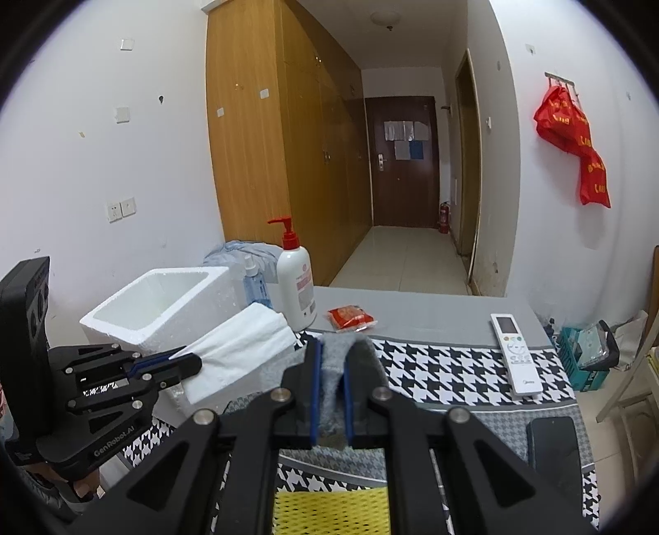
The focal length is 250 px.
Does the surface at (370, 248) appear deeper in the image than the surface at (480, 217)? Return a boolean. True
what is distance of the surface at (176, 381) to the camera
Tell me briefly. Around 0.5 ft.
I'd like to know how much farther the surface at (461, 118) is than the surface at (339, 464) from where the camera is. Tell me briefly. Something like 5.6 ft.
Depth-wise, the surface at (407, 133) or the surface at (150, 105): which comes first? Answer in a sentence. The nearer one is the surface at (150, 105).
